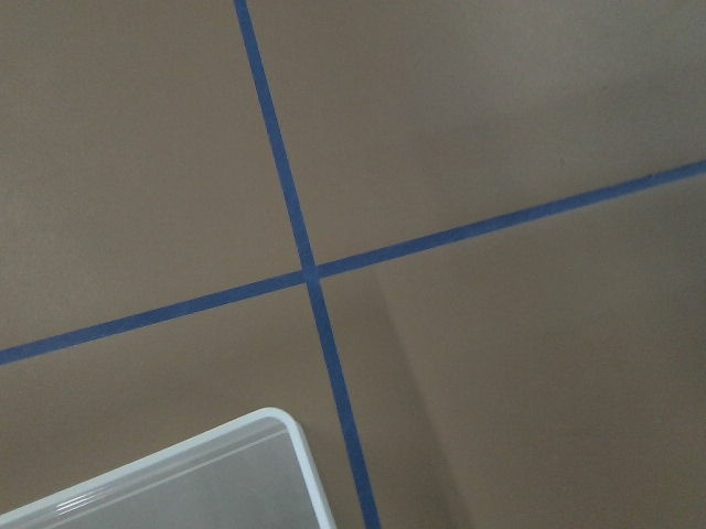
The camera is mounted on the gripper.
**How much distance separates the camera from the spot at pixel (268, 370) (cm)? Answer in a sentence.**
The spot at pixel (268, 370) sits about 33.0 cm away.

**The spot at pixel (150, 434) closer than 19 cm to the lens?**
no

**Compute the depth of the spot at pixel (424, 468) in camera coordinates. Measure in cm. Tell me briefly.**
Close to 31.9 cm.

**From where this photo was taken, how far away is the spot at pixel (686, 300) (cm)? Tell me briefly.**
33.8 cm from the camera.

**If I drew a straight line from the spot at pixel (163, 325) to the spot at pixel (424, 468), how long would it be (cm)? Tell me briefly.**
About 19.0 cm.

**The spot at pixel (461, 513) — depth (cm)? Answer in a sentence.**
That's 31.4 cm.

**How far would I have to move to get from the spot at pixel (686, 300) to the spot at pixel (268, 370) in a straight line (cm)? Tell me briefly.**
Estimated: 27.9 cm.

